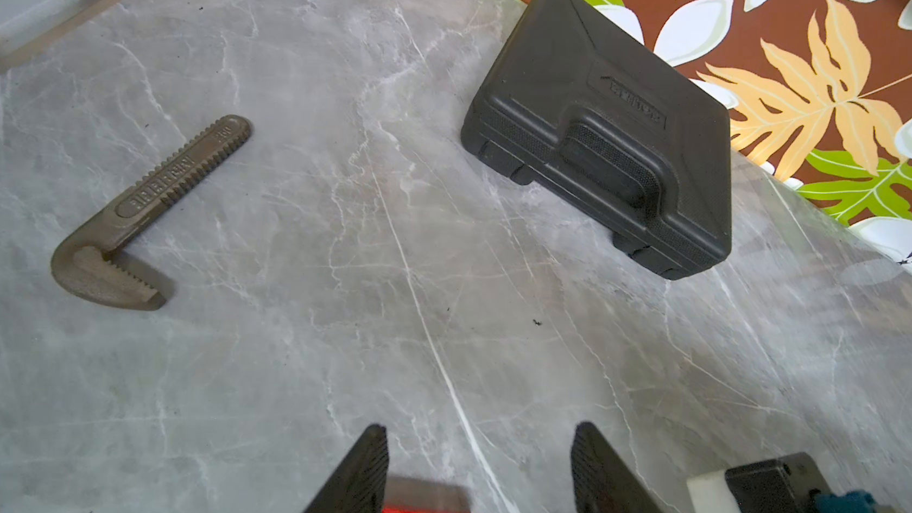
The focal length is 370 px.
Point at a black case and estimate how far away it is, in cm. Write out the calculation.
Pixel: (585, 119)
Endpoints: (497, 57), (730, 207)
Span in pixels = √((730 − 497)² + (207 − 57)²) = 277 px
Physical span ≈ 22.4 cm
Distance = focal length × physical span ÷ span in pixels = 370 × 22.4 ÷ 277 = 29.9 cm
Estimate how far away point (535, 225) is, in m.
0.31
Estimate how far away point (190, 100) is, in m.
0.24
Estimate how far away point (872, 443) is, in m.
0.36
